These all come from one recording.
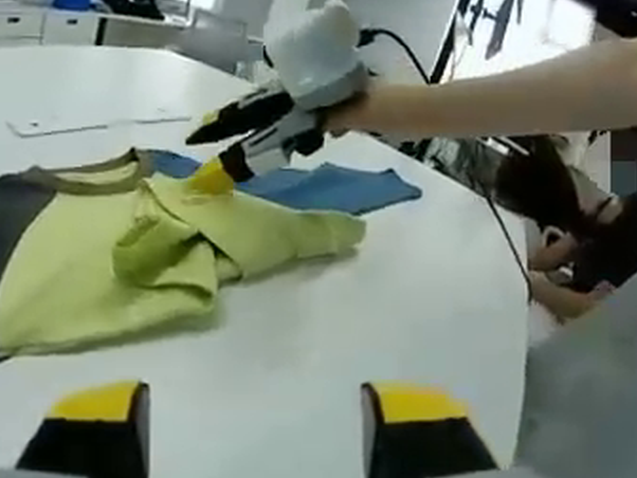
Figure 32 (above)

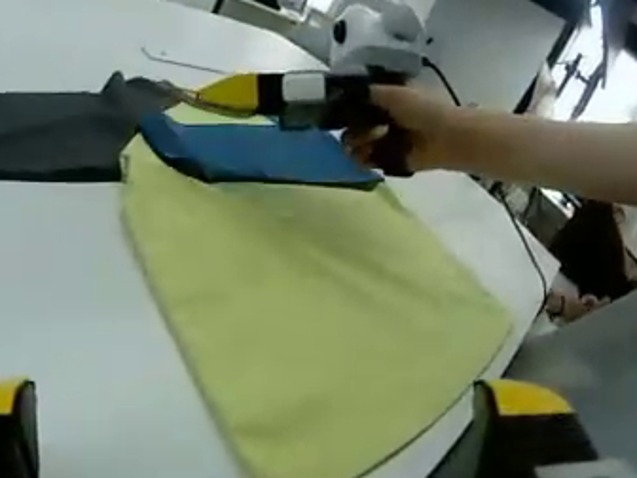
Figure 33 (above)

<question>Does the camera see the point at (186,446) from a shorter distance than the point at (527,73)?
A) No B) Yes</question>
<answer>B)</answer>
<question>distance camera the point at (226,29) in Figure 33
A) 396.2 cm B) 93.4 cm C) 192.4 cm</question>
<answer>B)</answer>
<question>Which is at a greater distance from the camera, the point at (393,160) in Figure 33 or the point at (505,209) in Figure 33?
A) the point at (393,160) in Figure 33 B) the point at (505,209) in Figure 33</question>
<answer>B)</answer>
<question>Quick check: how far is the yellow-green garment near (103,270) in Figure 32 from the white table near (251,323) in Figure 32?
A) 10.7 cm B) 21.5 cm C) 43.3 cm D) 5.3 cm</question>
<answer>A)</answer>
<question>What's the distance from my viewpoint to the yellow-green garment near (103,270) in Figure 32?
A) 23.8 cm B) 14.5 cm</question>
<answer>A)</answer>
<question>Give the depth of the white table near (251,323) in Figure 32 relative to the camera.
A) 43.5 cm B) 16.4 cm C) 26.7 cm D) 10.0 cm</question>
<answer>C)</answer>
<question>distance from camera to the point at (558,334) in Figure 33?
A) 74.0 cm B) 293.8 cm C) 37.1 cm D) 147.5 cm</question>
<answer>C)</answer>
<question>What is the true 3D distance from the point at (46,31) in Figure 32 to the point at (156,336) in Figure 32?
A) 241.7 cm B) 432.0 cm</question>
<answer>A)</answer>
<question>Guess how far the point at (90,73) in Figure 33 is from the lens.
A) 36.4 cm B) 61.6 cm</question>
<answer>A)</answer>
